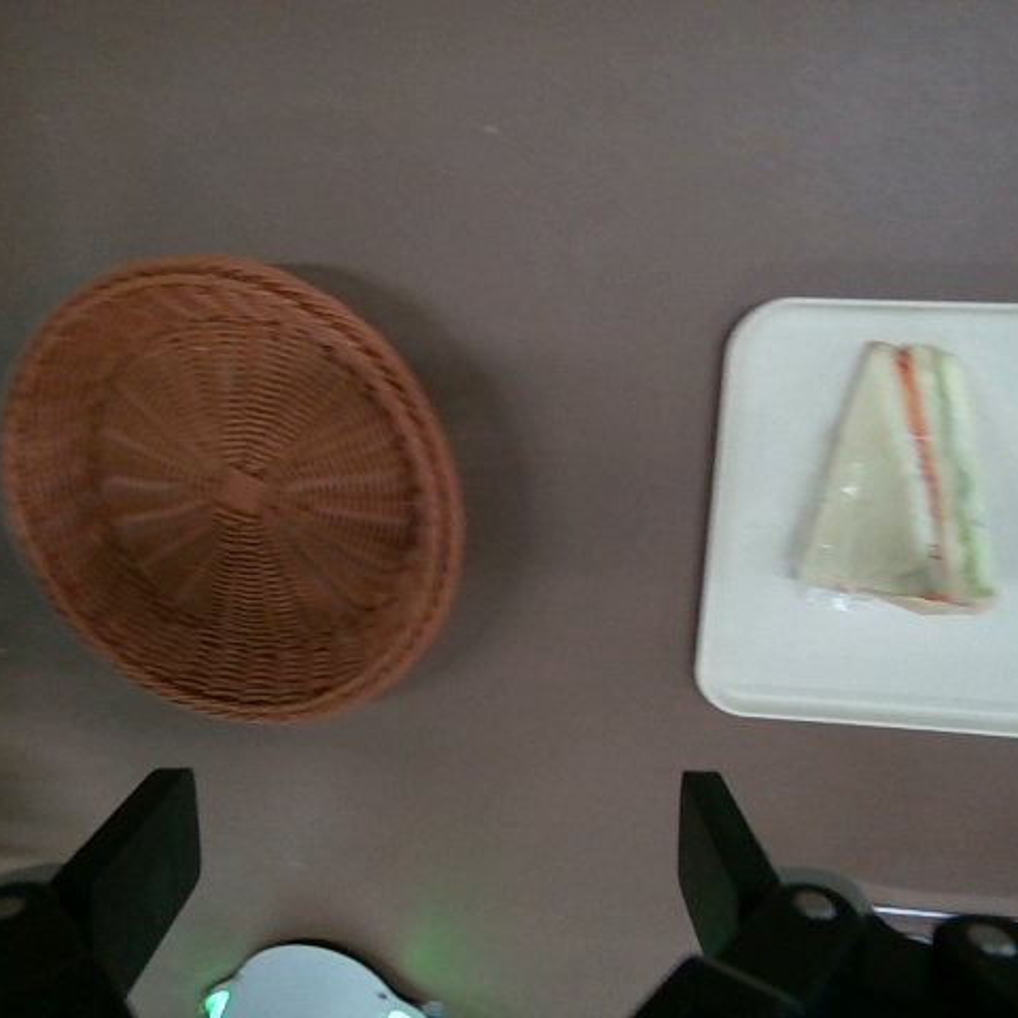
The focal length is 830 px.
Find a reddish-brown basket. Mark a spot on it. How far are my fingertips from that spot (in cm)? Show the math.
Where the fingertips would meet: at (445, 783), depth ~ 16.3 cm
Reddish-brown basket: at (234, 503), depth ~ 52.9 cm
Ahead = object depth - fingertip depth = 52.9 - 16.3 = 36.6 cm
Right of the fingertips ~ -16.3 cm
Down from the fingertips ~ -6.3 cm
Straight-line distance = sqrt(ahead**2 + right**2 + down**2) = sqrt(36.6**2 + (-16.3)**2 + (-6.3)**2) = 40.6 cm
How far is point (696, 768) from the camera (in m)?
0.566
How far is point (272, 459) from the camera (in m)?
0.514
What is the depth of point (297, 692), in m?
0.535
